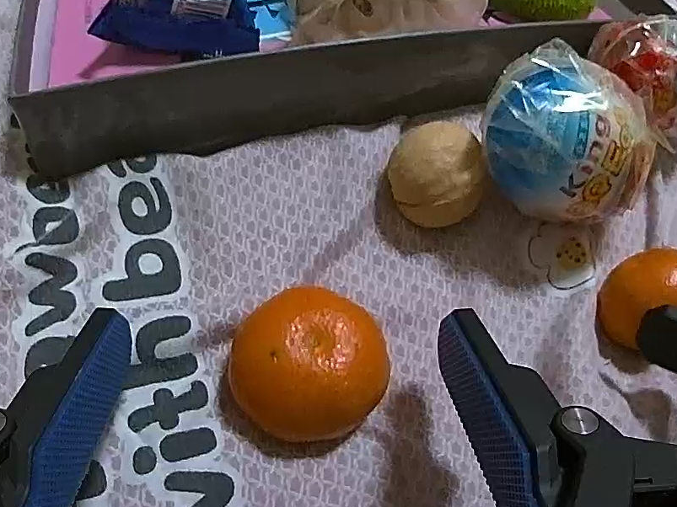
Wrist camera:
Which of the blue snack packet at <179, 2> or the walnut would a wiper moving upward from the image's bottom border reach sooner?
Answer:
the walnut
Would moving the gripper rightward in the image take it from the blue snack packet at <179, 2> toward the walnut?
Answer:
yes
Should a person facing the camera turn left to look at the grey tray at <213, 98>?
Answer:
no
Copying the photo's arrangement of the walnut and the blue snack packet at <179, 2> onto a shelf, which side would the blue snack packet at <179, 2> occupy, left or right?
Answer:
left
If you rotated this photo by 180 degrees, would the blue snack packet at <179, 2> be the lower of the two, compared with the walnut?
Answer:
yes
